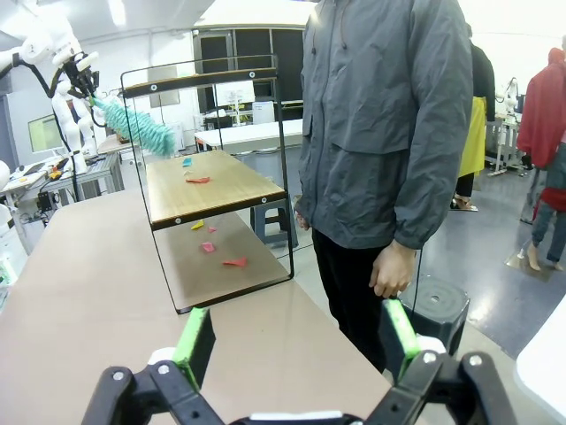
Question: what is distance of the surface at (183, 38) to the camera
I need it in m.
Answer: The camera is 5.209 m from the surface at (183, 38).

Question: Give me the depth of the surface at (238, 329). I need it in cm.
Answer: Maybe 44.3 cm.

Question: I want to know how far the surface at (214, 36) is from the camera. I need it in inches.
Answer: About 222.7 in from the camera.

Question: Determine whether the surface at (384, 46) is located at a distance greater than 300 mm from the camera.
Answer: Yes.

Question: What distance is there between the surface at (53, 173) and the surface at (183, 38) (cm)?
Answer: They're about 443.4 cm apart.

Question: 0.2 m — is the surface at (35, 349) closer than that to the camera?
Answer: No.

